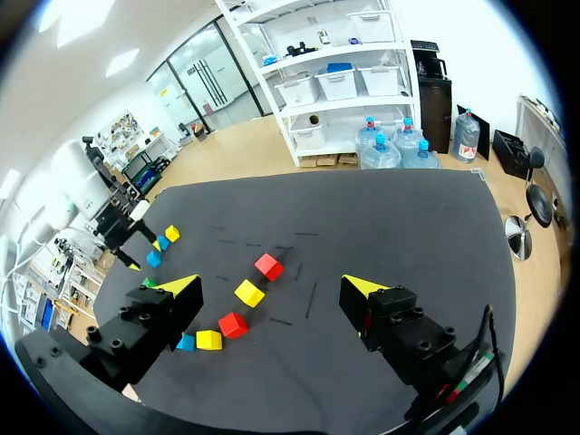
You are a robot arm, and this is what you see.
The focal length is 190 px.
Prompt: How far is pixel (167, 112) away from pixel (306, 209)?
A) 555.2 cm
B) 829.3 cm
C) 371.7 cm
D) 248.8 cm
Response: A

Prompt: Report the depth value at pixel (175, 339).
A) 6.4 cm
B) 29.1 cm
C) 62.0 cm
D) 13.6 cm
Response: A

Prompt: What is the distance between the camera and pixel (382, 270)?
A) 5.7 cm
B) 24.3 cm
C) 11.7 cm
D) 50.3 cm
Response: B

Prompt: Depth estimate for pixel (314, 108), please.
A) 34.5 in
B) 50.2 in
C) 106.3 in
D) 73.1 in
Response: B

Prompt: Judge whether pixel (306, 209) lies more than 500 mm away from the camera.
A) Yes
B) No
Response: B

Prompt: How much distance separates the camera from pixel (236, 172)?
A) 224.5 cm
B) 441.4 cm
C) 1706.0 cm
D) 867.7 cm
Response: A

